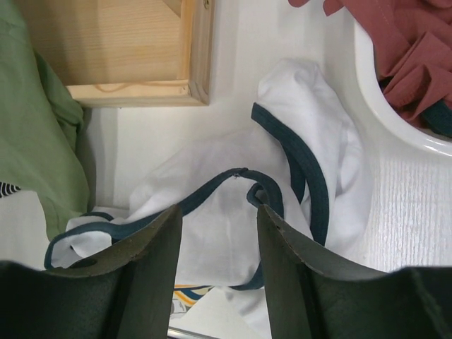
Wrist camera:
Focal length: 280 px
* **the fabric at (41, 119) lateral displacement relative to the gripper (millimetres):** left by 213
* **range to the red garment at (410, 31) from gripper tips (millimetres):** 195
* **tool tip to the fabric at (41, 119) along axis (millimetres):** 175
